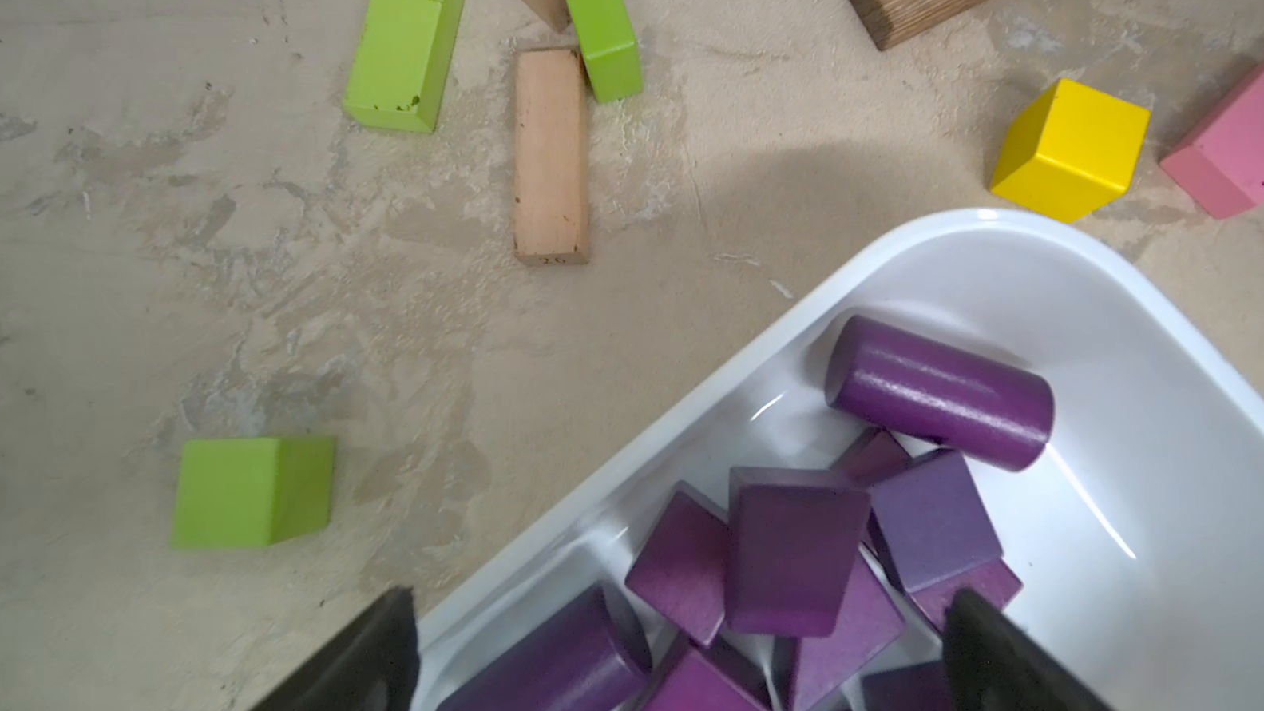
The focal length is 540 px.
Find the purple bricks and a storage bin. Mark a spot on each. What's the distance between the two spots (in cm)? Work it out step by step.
Purple bricks: at (794, 548), depth ≈ 13.4 cm
Storage bin: at (1185, 509), depth ≈ 14.9 cm
Offset across the image ≈ 11.2 cm
Depth offset = 14.9 - 13.4 = 1.5 cm
Straight-line distance = √(offset across the image² + depth offset²) = √(11.2² + 1.5²) = 11.3 cm
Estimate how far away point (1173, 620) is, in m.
0.163
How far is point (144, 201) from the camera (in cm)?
20.9
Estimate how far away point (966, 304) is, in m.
0.166
